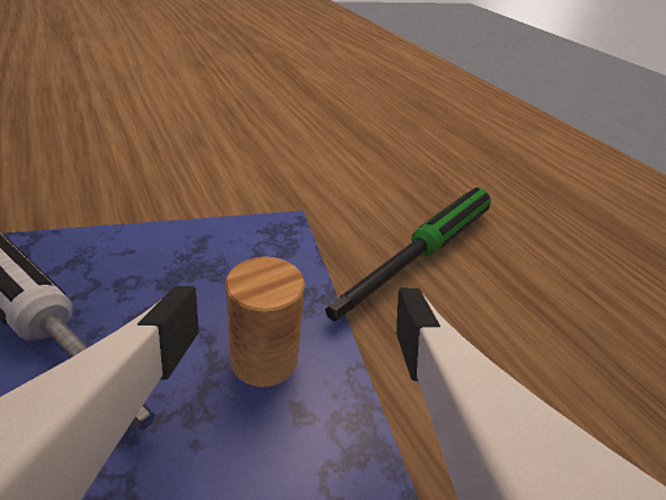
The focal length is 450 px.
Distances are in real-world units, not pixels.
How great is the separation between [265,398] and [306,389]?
0.02 metres

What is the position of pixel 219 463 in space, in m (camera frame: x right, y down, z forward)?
(-0.037, 0.070, 0.148)

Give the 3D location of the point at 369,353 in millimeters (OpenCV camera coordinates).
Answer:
(15, 44, 190)

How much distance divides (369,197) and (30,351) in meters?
0.19

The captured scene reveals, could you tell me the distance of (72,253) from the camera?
0.22m

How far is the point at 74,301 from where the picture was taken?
194mm

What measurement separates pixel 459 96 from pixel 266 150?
230 mm

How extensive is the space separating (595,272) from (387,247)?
0.12 meters

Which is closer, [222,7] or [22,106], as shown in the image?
[22,106]

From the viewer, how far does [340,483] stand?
147 millimetres

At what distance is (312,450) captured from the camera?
0.15m

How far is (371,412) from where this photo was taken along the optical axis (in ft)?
0.55

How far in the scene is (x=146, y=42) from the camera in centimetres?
47.2

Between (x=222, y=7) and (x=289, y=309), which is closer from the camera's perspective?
(x=289, y=309)

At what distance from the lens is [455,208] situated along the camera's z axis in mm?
254

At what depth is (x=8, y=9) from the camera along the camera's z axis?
50.8 cm
